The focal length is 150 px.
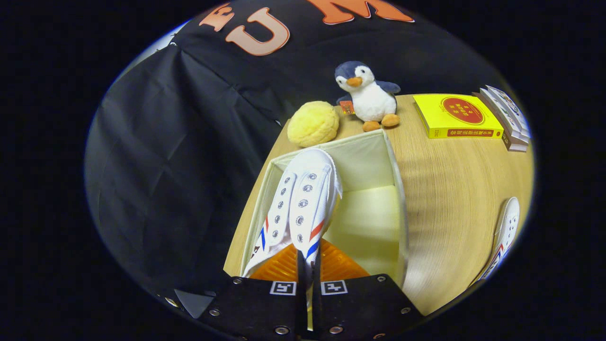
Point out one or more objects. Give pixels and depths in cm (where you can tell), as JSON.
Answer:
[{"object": "yellow book", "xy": [457, 116]}, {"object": "white canvas shoe", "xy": [298, 203], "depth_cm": 14.5}, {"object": "wooden table", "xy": [454, 189]}, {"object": "plush penguin", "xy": [369, 96], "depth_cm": 34.2}, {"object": "yellow sponge ball", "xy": [312, 124], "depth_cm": 43.5}, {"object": "open storage box", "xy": [396, 189]}]

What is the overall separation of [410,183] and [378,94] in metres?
0.274

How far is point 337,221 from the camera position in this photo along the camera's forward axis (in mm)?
313

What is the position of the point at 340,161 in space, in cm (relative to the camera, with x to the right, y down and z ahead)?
(5.4, -2.8, 25.4)

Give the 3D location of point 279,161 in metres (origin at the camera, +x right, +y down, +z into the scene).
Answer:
(-0.050, -0.031, 0.273)

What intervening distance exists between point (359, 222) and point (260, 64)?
0.962 m

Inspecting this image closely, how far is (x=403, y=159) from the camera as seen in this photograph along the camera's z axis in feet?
1.017

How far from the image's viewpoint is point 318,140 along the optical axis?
0.454m

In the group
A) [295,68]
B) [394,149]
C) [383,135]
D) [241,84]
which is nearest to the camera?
[383,135]

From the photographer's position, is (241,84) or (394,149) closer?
(394,149)

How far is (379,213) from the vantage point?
271 millimetres

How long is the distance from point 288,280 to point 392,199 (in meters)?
0.268

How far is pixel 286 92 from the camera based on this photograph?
820 millimetres

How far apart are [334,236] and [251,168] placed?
946 mm

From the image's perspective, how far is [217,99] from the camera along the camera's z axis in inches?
30.71

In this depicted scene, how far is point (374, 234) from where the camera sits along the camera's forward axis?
254 mm

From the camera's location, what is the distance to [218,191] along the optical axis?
86.1cm

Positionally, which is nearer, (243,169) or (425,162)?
(425,162)
